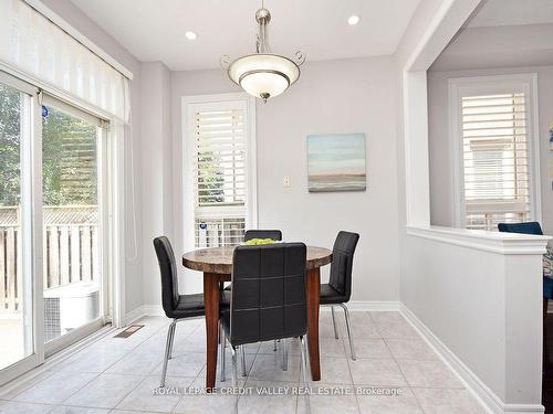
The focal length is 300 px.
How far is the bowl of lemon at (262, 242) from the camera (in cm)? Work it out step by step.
Edges: (244, 242), (277, 242)
Real size ~ 24.4 cm
Size in pixels = 277 - 244 = 33 px
Depth = focal length * real size / size in pixels = 300 * 24.4 / 33 = 221.8 cm
